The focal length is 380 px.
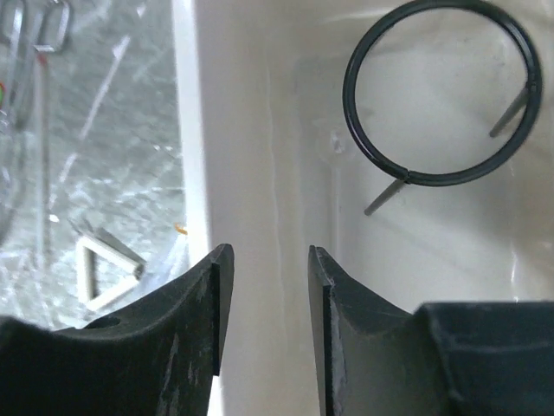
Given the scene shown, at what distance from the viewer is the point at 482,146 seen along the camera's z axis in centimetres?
27.0

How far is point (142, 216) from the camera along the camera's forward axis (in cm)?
33.0

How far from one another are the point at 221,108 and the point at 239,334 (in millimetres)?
111

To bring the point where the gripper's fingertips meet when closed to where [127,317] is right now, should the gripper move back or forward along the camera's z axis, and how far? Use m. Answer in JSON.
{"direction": "back", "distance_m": 0.069}

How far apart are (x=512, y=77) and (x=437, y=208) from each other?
0.107 meters

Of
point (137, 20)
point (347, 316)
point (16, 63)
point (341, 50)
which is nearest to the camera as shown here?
point (347, 316)

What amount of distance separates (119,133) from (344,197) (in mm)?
202

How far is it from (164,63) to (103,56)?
0.194 feet

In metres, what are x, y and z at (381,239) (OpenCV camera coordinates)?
(0.081, 0.024, 0.289)

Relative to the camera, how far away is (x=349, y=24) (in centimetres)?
28.7

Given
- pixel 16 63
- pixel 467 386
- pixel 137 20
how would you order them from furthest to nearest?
pixel 16 63 > pixel 137 20 > pixel 467 386

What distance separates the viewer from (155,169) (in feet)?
1.067

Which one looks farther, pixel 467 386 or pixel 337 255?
pixel 337 255

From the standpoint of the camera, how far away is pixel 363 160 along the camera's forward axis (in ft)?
0.946

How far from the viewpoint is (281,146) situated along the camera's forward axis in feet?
0.989

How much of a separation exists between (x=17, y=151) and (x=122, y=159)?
0.357 feet

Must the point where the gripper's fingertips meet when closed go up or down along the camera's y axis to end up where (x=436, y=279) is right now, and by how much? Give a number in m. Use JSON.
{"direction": "down", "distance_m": 0.036}

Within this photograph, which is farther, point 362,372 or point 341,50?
point 341,50

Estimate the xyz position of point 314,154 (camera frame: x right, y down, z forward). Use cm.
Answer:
(3.0, -4.2, 29.6)

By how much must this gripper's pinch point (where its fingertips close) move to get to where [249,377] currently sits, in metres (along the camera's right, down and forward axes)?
(-0.012, 0.072, 0.051)

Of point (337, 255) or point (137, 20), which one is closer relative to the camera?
point (337, 255)

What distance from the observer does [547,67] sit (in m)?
0.233

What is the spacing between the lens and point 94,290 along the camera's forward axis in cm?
34.2

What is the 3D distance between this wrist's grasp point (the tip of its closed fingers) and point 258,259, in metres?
0.078

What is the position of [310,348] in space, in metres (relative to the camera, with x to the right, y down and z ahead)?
(0.027, 0.115, 0.306)

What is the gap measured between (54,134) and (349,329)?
1.190 ft

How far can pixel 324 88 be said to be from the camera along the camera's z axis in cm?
29.1
